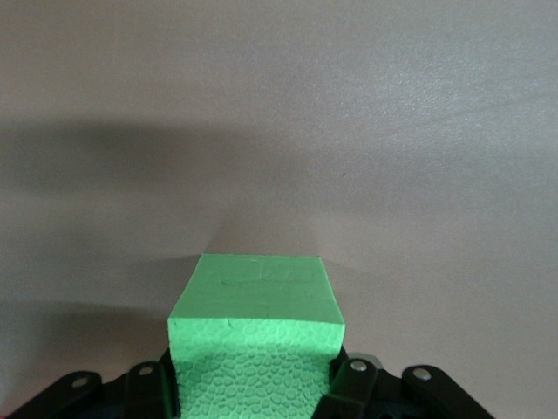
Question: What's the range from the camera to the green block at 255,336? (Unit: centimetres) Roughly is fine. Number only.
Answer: 11

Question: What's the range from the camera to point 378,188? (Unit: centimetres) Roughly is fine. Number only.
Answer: 16

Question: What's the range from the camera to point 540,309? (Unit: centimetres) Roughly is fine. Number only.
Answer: 18

